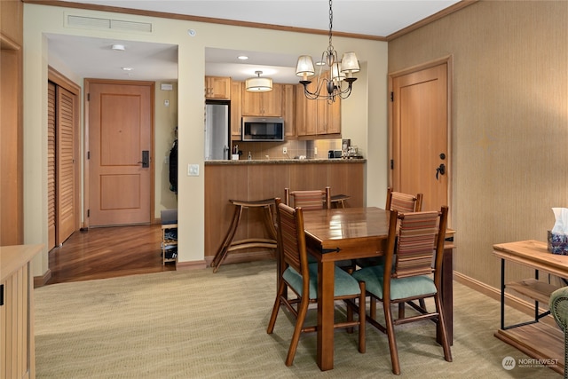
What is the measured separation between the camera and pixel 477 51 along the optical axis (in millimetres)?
3361

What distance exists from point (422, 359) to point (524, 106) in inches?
78.8

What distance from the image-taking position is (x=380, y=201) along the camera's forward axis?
4684mm

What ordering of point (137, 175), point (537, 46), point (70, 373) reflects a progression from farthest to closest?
point (137, 175), point (537, 46), point (70, 373)

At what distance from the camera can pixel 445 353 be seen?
225cm

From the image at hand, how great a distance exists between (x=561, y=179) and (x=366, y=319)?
1.68 metres

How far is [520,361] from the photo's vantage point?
2248mm

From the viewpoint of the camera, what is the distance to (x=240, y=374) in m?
2.13

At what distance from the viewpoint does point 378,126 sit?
182 inches

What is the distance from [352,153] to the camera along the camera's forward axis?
4762 millimetres

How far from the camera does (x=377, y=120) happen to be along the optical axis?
461 centimetres

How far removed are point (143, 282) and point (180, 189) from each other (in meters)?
0.95

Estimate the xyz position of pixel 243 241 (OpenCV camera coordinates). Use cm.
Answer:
(-42, 55, 412)

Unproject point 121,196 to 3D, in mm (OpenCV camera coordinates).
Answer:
(-2642, 115, 6371)

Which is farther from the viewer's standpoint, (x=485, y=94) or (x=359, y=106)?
(x=359, y=106)

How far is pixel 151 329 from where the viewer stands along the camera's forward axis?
2668mm

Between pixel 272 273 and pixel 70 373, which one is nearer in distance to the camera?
pixel 70 373

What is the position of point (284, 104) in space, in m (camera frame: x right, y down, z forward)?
(0.01, -1.44, 6.66)

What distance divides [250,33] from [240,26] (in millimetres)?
129

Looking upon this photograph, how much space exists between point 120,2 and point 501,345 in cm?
401

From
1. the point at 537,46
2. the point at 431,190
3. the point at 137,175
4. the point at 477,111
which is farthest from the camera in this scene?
the point at 137,175

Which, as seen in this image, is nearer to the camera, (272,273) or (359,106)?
(272,273)

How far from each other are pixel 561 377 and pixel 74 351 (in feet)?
9.03
